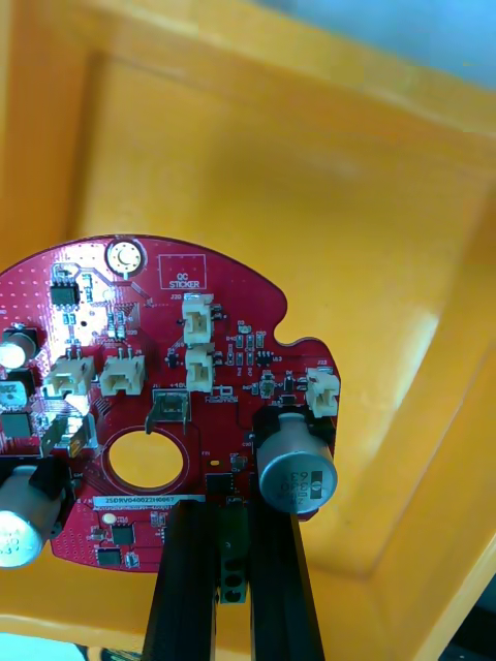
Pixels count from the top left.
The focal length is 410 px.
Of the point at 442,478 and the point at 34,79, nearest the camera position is the point at 34,79.
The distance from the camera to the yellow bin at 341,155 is 0.214 m.
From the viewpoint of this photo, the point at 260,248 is 0.229 m away.
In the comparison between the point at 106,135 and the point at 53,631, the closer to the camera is the point at 106,135.
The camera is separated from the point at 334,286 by 0.238 m.
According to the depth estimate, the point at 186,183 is 0.217 m from the camera.
